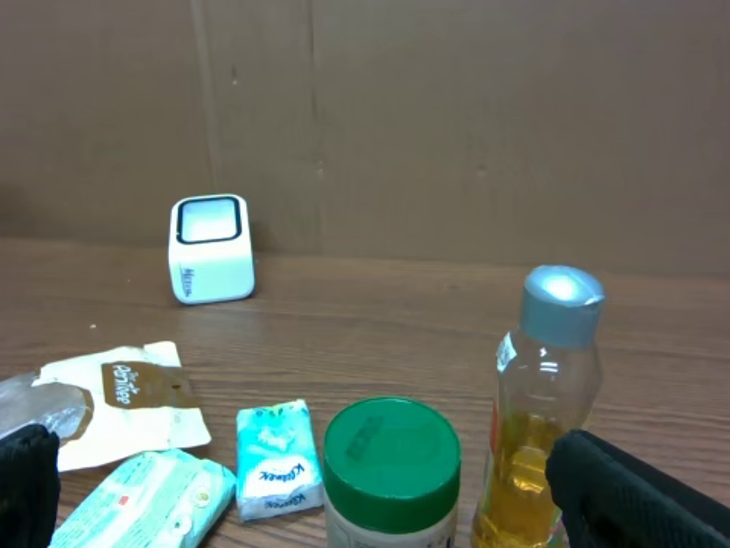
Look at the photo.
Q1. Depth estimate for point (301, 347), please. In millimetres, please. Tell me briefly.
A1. It's about 458mm away.

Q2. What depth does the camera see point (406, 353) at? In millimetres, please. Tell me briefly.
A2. 448mm or so.

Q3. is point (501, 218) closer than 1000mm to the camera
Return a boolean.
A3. true

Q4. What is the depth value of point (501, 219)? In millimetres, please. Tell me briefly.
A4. Roughly 586mm from the viewpoint.

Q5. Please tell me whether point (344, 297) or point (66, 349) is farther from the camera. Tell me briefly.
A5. The farther one is point (344, 297).

